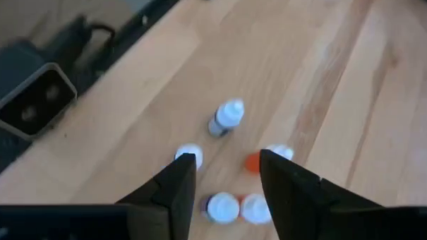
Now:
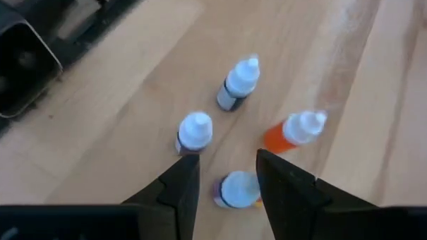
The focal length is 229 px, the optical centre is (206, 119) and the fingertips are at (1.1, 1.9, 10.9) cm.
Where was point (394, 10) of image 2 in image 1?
[368, 48]
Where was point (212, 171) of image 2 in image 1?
[201, 187]
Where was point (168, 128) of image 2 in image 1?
[165, 151]
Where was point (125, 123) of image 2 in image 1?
[129, 146]
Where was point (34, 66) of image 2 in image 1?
[57, 97]
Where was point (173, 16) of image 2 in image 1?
[173, 48]
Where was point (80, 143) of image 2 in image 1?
[90, 160]
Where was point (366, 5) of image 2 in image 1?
[345, 43]
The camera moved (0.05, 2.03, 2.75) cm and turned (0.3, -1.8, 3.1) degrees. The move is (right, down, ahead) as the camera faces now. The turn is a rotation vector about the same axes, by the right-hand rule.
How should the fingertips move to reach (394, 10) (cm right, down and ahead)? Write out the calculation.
In image 1: (368, 48)
Lens distortion: small
Corrected for the turn = (368, 48) rotated by (-0.3, 1.8, -3.1) degrees = (375, 39)
Parallax in y = 39 − 10 = 29 px
Pixels from centre = 39 − 119 = -80 px
Depth = (focal length × move down − pixels from centre × move ahead) / parallax = (229 × 2.03 − (-80) × 2.75) / 29 = (464.87 − (-220)) / 29 = 684.87 / 29 = 23.6 cm
Right of the camera = (x − centre x) × depth / focal length = (394 − 206) × 23.6 / 229 = 19.4 cm
Down from the camera = (y − centre y) × depth / focal length = (10 − 119) × 23.6 / 229 = -11.2 cm
Offset = (right, down, depth) − fingertips = (19.4, -11.2, 23.6) − (1.1, 1.9, 10.9) = (18.3, -13.1, 12.7) cm
Is that point where the fingertips would close? no
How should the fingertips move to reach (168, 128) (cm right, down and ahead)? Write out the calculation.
In image 1: (165, 151)
Lens distortion: small
Corrected for the turn = (165, 151) rotated by (-0.3, 1.8, -3.1) degrees = (174, 154)
Parallax in y = 154 − 128 = 26 px
Pixels from centre = 154 − 119 = 35 px
Depth = (focal length × move down − pixels from centre × move ahead) / parallax = (229 × 2.03 − 35 × 2.75) / 26 = (464.87 − 96.25) / 26 = 368.62 / 26 = 14.2 cm
Right of the camera = (x − centre x) × depth / focal length = (168 − 206) × 14.2 / 229 = -2.4 cm
Down from the camera = (y − centre y) × depth / focal length = (128 − 119) × 14.2 / 229 = 0.6 cm
Offset = (right, down, depth) − fingertips = (-2.4, 0.6, 14.2) − (1.1, 1.9, 10.9) = (-3.5, -1.3, 3.3) cm
Is that point where the fingertips would close? no
